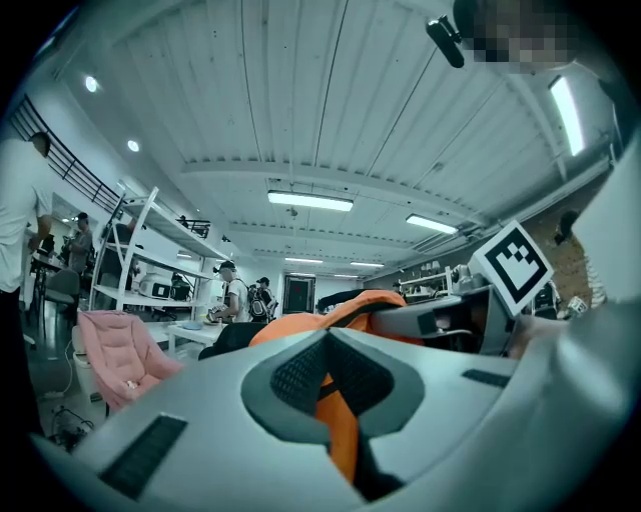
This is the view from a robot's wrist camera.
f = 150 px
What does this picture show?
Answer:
A wide-angle view of a busy indoor workspace with several people, shelving, a pink chair, and a grey device with orange material in the foreground.
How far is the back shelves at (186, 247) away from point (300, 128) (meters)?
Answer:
2.44
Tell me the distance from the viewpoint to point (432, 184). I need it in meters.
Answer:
1.85
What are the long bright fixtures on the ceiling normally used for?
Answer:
Lighting the room
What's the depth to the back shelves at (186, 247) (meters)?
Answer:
2.01
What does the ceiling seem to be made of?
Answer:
It looks like ribbed metal panels painted a pale colour.
